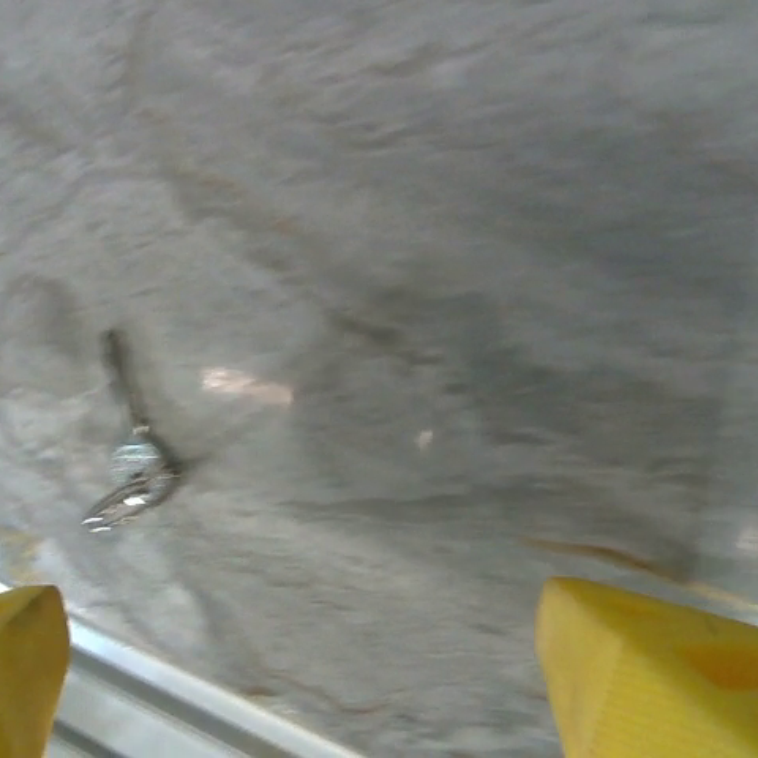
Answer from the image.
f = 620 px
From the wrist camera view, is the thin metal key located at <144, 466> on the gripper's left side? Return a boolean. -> true
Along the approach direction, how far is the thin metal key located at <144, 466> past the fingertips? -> about 4.7 cm
